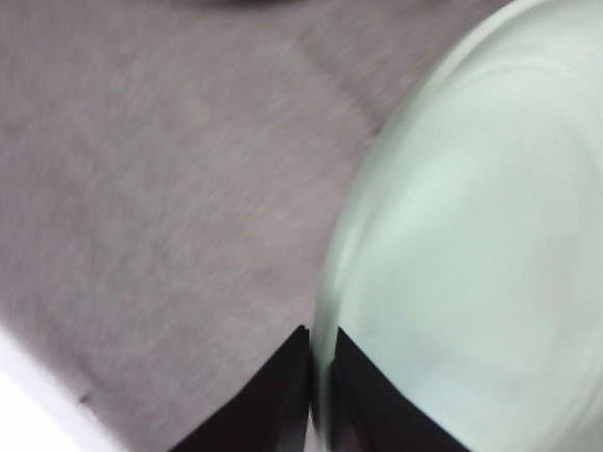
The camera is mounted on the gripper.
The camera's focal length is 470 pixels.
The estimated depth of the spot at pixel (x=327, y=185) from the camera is 30.3 cm.
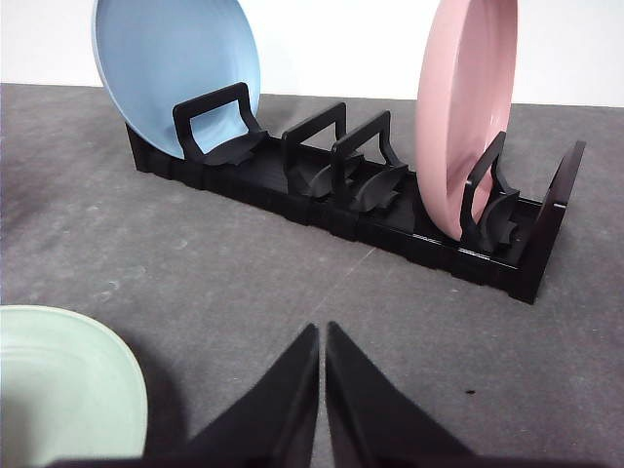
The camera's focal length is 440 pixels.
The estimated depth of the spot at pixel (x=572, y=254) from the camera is 35.4 cm.
